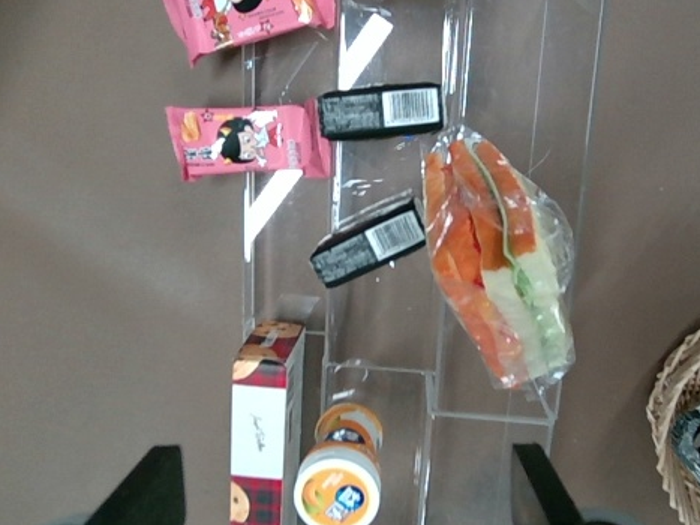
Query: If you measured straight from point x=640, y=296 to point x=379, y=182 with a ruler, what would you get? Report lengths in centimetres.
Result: 24.5
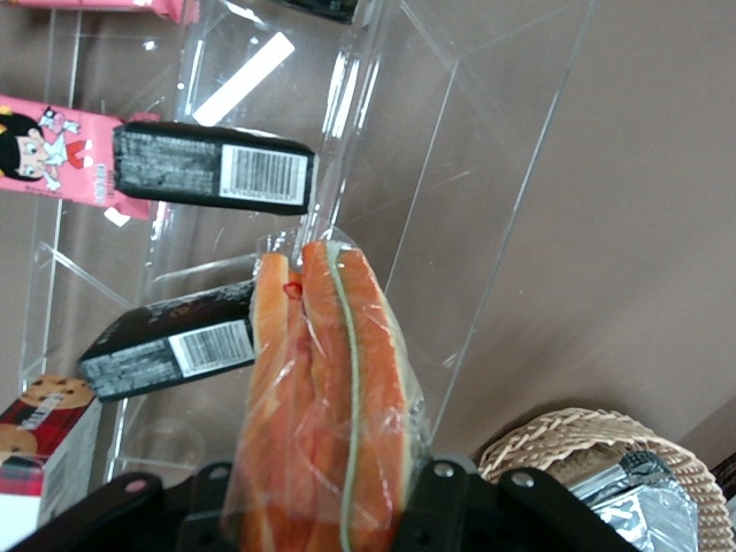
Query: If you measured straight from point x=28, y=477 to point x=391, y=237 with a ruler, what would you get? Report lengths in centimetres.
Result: 26.0
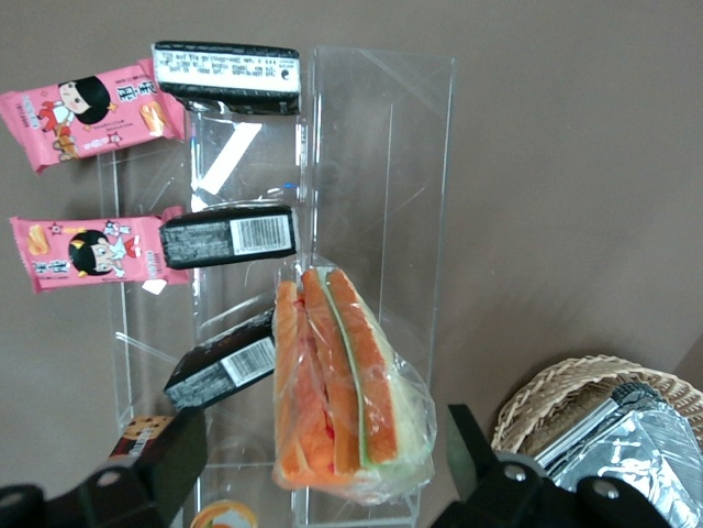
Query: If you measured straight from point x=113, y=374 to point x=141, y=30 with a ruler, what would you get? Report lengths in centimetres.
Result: 30.1
